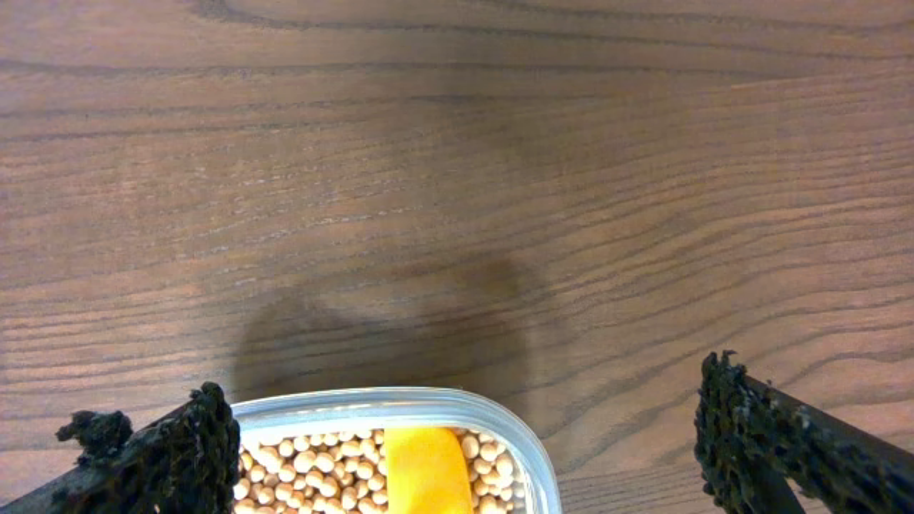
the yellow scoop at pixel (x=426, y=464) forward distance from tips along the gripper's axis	0.05 m
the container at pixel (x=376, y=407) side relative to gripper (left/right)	left
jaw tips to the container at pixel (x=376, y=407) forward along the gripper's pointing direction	0.05 m
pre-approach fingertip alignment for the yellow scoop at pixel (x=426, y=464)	left 0.01 m, then down 0.07 m
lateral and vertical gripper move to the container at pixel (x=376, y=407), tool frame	left 0.03 m, then down 0.04 m
